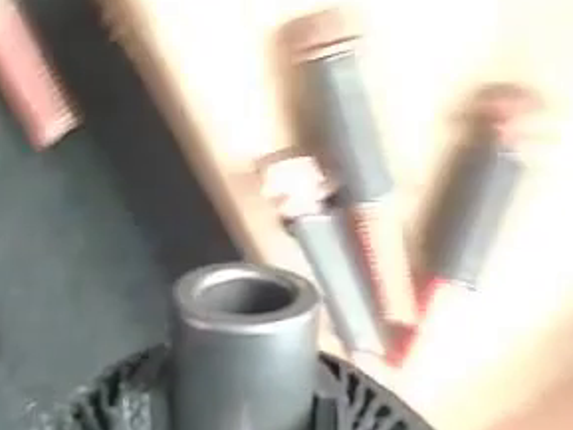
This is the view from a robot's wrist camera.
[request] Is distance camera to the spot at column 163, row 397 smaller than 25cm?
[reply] yep
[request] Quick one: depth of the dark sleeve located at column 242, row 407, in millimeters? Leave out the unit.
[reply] 114
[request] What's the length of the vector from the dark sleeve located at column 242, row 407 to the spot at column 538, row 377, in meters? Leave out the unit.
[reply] 0.157
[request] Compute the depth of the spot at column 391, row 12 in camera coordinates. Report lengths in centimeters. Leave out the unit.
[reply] 23.2
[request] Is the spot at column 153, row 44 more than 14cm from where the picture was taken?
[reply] yep
